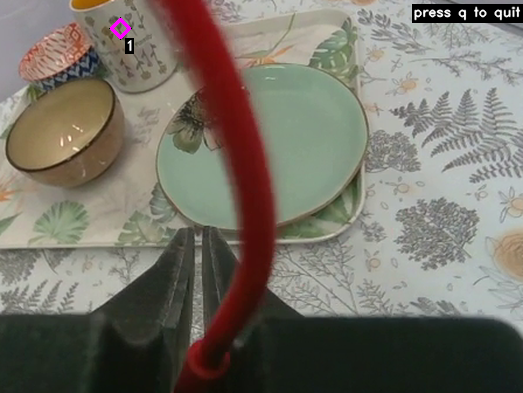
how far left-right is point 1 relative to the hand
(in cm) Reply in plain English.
Maybe 8.9 cm to the left.
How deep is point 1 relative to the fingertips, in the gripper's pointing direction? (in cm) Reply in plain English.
Around 36.2 cm to go.
